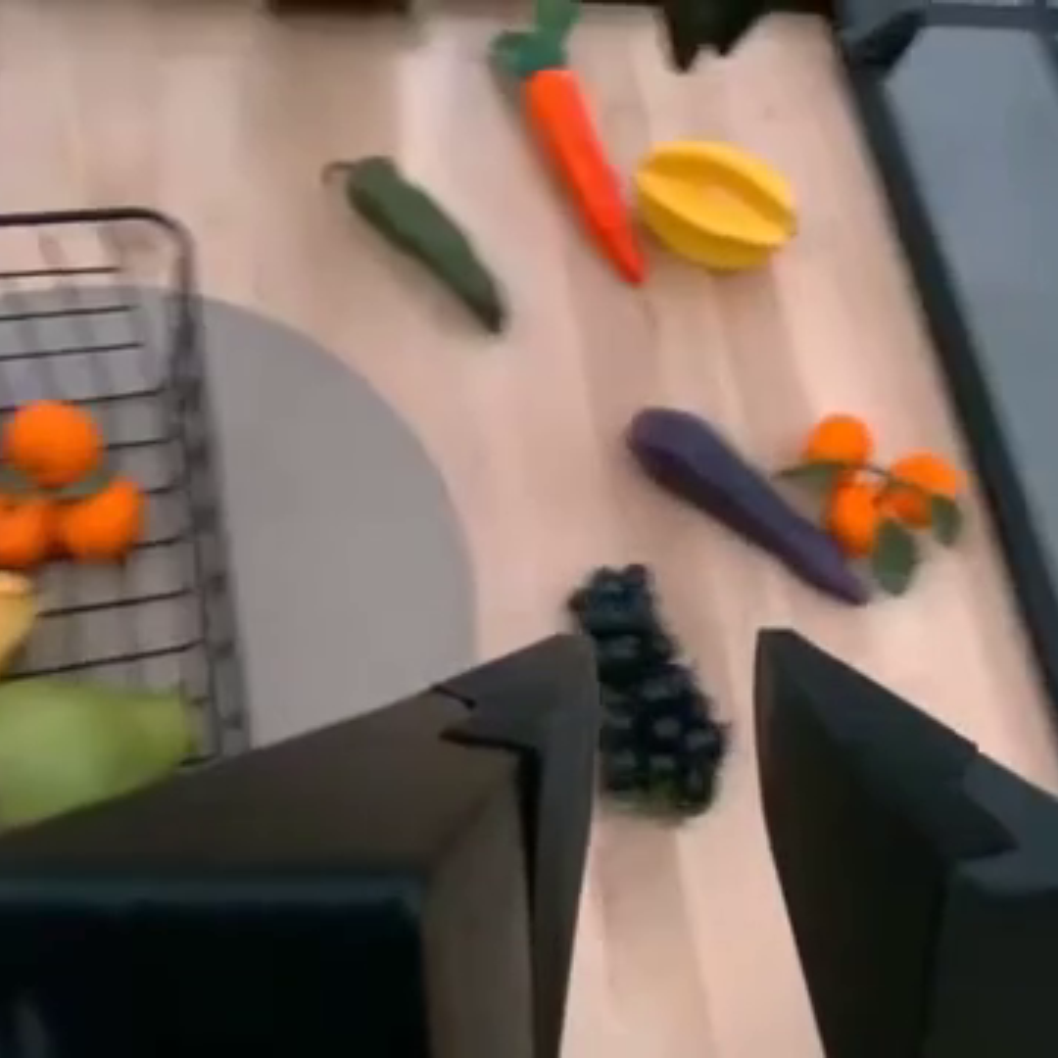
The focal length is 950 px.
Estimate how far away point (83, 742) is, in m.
0.386
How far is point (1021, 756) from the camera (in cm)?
53.8
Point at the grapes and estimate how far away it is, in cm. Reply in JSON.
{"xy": [642, 692], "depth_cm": 46.0}
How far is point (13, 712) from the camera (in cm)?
38.0
